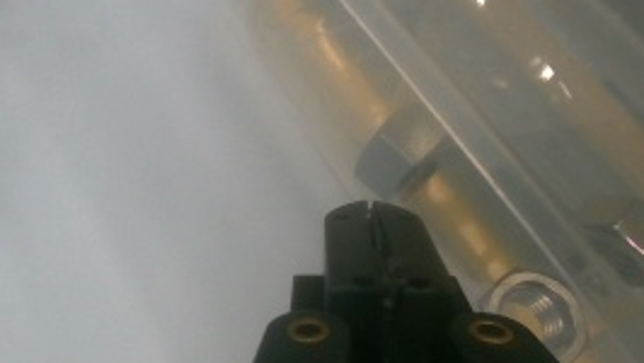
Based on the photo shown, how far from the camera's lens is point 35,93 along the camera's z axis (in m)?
0.27

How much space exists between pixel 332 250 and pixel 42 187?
0.20m

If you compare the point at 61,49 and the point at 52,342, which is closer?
the point at 52,342

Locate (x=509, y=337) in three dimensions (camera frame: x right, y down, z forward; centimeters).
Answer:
(2.7, 2.2, 7.4)

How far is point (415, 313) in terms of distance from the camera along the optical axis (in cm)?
8.1

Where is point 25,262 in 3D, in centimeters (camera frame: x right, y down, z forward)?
(-13.2, 3.6, 23.0)

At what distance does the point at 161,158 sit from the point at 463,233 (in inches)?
5.89

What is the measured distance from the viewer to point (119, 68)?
0.935 ft

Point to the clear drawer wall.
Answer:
(558, 134)

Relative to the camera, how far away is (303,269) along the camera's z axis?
24.1 cm

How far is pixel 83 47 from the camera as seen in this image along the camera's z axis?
290 millimetres

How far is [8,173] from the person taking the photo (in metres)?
0.25

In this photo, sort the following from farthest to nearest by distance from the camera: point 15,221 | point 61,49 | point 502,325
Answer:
point 61,49 > point 15,221 > point 502,325

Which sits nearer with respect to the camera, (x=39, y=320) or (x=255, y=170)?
(x=39, y=320)

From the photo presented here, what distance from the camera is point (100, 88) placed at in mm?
278

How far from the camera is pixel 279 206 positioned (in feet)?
0.84

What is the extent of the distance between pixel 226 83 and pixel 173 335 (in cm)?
13.6

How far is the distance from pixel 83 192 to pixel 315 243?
0.371 feet
